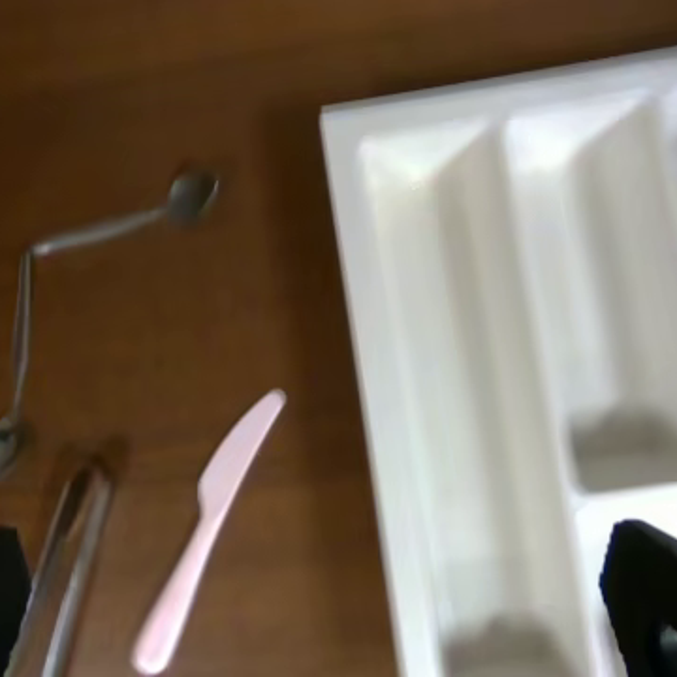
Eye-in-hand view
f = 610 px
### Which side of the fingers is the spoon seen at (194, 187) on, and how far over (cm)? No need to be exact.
left 8

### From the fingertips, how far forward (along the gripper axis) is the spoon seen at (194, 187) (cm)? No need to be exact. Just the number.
32

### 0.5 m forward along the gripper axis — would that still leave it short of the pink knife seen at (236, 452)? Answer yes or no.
no

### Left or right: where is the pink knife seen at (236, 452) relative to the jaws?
left

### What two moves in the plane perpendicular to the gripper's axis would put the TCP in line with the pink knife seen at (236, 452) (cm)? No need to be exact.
left 5 / down 15

